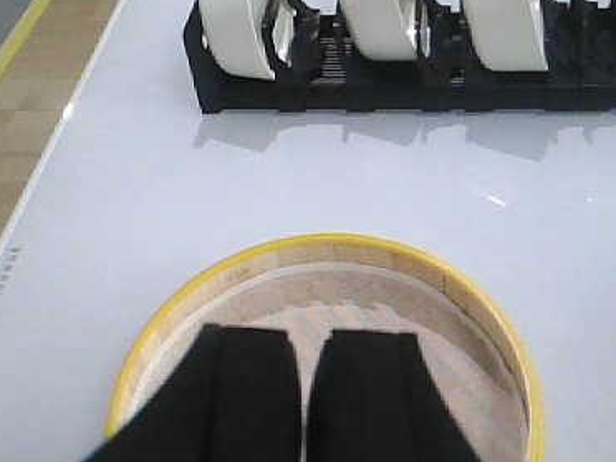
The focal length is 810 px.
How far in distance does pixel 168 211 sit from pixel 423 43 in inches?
9.33

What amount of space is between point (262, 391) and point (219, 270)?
1.247 ft

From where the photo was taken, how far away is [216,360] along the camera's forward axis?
105 mm

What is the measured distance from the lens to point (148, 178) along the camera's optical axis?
629 millimetres

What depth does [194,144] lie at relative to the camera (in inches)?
25.58

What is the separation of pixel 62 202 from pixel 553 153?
371 millimetres

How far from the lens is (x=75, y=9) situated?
2.30m

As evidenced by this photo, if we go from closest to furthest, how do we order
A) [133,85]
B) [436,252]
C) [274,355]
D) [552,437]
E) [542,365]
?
1. [274,355]
2. [552,437]
3. [542,365]
4. [436,252]
5. [133,85]

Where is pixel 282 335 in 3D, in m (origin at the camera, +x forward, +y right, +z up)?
(0.114, -0.004, -0.015)

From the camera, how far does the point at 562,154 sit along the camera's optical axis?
595mm

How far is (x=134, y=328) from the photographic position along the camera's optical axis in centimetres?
53.4

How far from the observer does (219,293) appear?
0.49 meters

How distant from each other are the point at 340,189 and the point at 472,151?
0.343 ft

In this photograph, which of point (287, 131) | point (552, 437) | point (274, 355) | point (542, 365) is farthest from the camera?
point (287, 131)

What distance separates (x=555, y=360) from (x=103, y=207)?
1.114 ft

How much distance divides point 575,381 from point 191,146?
1.117 feet

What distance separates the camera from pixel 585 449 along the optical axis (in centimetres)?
44.6

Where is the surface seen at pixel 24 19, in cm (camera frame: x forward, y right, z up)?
(226.8, -79.5, 59.4)

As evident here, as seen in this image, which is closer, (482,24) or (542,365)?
(542,365)

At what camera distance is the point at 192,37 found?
2.071ft

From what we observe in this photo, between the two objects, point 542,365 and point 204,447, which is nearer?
point 204,447

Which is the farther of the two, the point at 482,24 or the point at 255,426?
the point at 482,24

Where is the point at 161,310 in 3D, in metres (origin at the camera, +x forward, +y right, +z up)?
(0.457, -0.082, -0.044)
